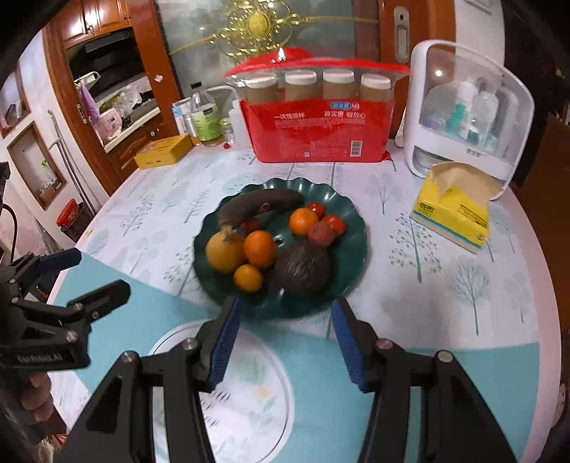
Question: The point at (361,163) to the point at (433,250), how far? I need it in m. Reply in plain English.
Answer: The point at (361,163) and the point at (433,250) sit about 0.238 meters from each other.

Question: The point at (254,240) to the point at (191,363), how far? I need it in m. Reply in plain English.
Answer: The point at (254,240) and the point at (191,363) sit about 0.200 meters from each other.

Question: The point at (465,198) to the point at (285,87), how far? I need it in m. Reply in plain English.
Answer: The point at (465,198) and the point at (285,87) sit about 0.345 meters from each other.

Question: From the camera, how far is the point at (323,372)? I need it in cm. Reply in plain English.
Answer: The point at (323,372) sits 20.1 centimeters from the camera.

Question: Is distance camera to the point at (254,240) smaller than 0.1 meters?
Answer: No

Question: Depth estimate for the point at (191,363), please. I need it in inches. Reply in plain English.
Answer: The estimated depth of the point at (191,363) from the camera is 2.6 inches.

